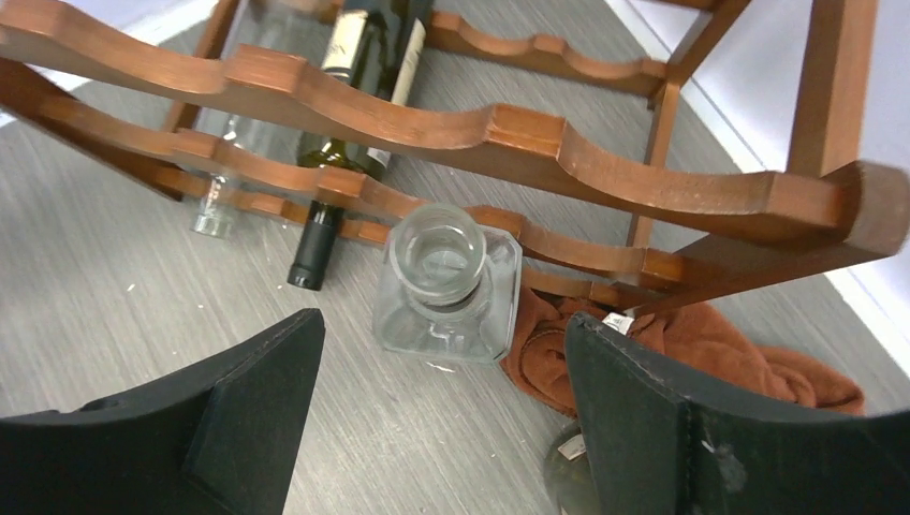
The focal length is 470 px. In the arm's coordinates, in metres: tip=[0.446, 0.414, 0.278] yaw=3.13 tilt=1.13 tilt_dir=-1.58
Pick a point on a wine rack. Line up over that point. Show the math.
Wine rack: at (801, 222)
Going straight down, the gripper lands at: (442, 336)
Offset right in the image ≈ 0.116 m
Offset up in the image ≈ 0.029 m
Image right, in the arm's axes = (cos(yaw), sin(yaw)) = (cos(3.13), sin(3.13)) = (-1.000, 0.012)
Image up, in the arm's axes = (-sin(yaw), cos(yaw)) = (-0.012, -1.000)
Move = offset right × image right + offset up × image up = 0.116 × (-1.000, 0.012) + 0.029 × (-0.012, -1.000) = (-0.116, -0.028) m
New position = tip + move = (0.446, 0.414) + (-0.116, -0.028) = (0.330, 0.386) m
Distance to move = √((-0.116)² + (-0.028)²) = 0.119 m
Already lined up (within 0.02 m)? 0.119 ≥ 0.02, so no
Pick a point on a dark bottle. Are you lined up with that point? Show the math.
Dark bottle: at (380, 26)
Going straight down, the gripper lands at: (442, 336)
Offset right in the image ≈ -0.053 m
Offset up in the image ≈ 0.260 m
Image right, in the arm's axes = (cos(yaw), sin(yaw)) = (cos(3.13), sin(3.13)) = (-1.000, 0.012)
Image up, in the arm's axes = (-sin(yaw), cos(yaw)) = (-0.012, -1.000)
Move = offset right × image right + offset up × image up = -0.053 × (-1.000, 0.012) + 0.260 × (-0.012, -1.000) = (0.050, -0.261) m
New position = tip + move = (0.446, 0.414) + (0.050, -0.261) = (0.496, 0.153) m
Distance to move = √(0.050² + (-0.261)²) = 0.266 m
Lined up (within 0.02 m)? 0.266 ≥ 0.02, so no
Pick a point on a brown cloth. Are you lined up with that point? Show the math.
Brown cloth: at (687, 333)
Going straight down, the gripper lands at: (442, 336)
Offset right in the image ≈ 0.192 m
Offset up in the image ≈ 0.019 m
Image right, in the arm's axes = (cos(yaw), sin(yaw)) = (cos(3.13), sin(3.13)) = (-1.000, 0.012)
Image up, in the arm's axes = (-sin(yaw), cos(yaw)) = (-0.012, -1.000)
Move = offset right × image right + offset up × image up = 0.192 × (-1.000, 0.012) + 0.019 × (-0.012, -1.000) = (-0.192, -0.017) m
New position = tip + move = (0.446, 0.414) + (-0.192, -0.017) = (0.254, 0.397) m
Distance to move = √((-0.192)² + (-0.017)²) = 0.193 m
Lined up (within 0.02 m)? 0.193 ≥ 0.02, so no
